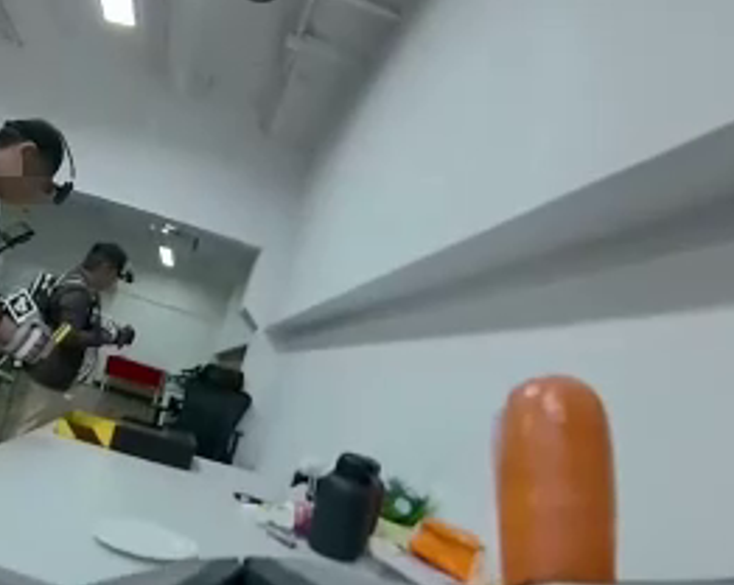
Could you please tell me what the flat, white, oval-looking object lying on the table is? It looks like a white plate.
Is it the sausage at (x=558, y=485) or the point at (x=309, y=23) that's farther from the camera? It's the point at (x=309, y=23).
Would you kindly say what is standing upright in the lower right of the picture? It is a smooth, orange-brown object with a rounded top that looks like a sausage.
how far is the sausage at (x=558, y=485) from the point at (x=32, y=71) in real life Looks like 4.23 m.
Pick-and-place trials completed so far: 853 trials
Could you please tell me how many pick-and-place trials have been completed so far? 853 trials
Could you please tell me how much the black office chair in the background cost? Sorry, the photo can't show that.
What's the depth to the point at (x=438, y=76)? Looks like 1.50 m.
